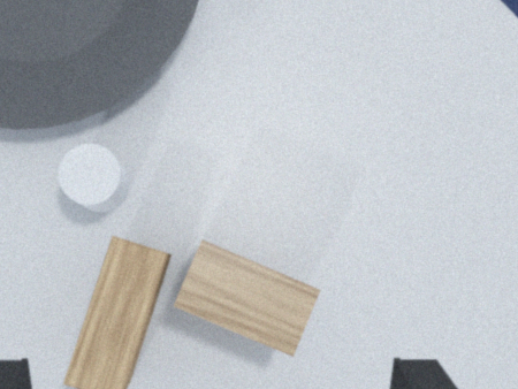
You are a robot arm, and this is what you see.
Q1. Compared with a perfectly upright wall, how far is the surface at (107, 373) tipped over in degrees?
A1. 90 degrees

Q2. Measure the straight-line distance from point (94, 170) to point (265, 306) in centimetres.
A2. 10.3 cm

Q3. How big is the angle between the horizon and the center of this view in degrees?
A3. 80 degrees

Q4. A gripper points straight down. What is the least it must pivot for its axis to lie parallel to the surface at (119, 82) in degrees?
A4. 68 degrees

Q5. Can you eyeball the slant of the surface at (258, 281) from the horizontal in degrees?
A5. 0 degrees

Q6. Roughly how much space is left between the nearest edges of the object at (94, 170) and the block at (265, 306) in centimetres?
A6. 4.8 cm

